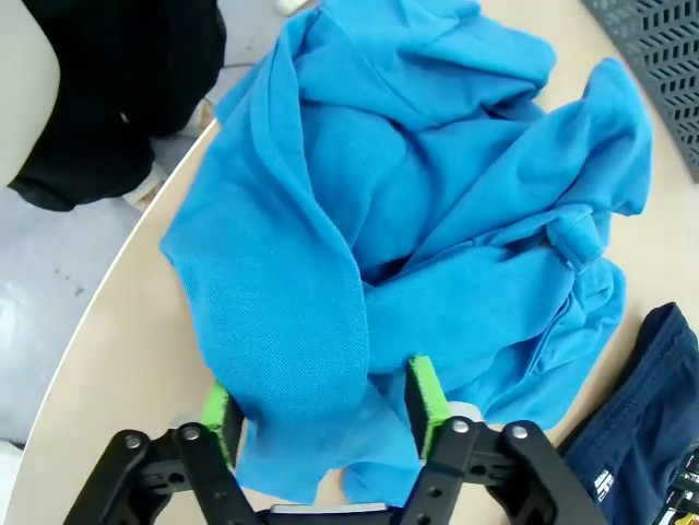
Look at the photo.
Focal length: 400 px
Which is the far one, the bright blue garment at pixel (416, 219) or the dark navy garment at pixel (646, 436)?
Of the bright blue garment at pixel (416, 219) and the dark navy garment at pixel (646, 436), the one farther from the camera is the dark navy garment.
